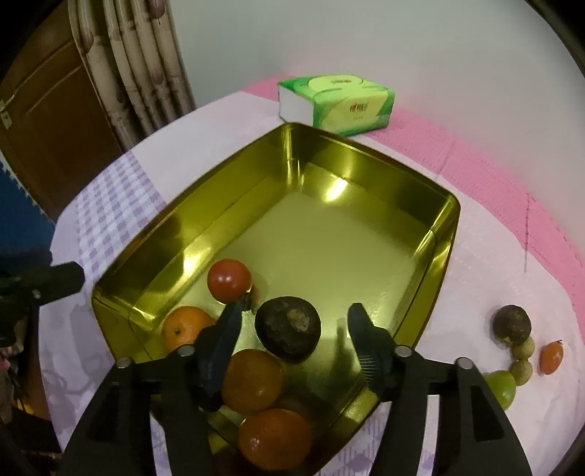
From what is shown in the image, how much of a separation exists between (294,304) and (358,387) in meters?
0.071

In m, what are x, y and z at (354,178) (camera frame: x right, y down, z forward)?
(0.058, -0.067, 0.202)

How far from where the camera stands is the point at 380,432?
4.06 inches

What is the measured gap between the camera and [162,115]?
79.9 cm

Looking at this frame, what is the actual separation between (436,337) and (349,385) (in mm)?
75

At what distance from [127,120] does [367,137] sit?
1.031m

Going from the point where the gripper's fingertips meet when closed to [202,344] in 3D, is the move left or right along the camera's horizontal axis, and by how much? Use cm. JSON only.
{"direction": "left", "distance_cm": 3.7}

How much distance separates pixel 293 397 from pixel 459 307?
146mm

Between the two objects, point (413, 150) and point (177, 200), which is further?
point (413, 150)

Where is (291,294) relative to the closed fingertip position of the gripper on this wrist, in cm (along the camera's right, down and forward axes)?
(-0.2, -0.4, 2.8)

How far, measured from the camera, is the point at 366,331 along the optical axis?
0.295ft

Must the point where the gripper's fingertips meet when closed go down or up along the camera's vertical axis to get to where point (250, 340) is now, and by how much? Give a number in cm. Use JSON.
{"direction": "down", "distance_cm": 2.6}

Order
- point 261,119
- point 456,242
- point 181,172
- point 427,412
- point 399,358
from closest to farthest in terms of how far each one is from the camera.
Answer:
1. point 399,358
2. point 427,412
3. point 456,242
4. point 181,172
5. point 261,119

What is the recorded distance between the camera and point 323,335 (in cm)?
14.1

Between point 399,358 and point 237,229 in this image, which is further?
point 237,229

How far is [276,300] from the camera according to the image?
0.133 metres

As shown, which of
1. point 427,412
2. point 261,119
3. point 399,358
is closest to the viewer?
point 399,358

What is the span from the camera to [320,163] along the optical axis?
216 millimetres

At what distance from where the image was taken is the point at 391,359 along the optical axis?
2.85 inches

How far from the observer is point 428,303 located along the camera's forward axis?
0.342 ft

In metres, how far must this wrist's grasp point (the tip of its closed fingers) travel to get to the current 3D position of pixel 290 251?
0.057

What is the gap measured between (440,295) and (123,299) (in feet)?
0.838

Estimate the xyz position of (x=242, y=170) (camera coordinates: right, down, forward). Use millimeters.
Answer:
(-45, -69, 187)

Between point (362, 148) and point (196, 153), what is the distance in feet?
0.688

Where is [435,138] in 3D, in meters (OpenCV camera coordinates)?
(0.219, -0.170, 0.266)

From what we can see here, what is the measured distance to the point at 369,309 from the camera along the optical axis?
0.487 feet

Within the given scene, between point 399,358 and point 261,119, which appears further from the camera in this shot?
point 261,119
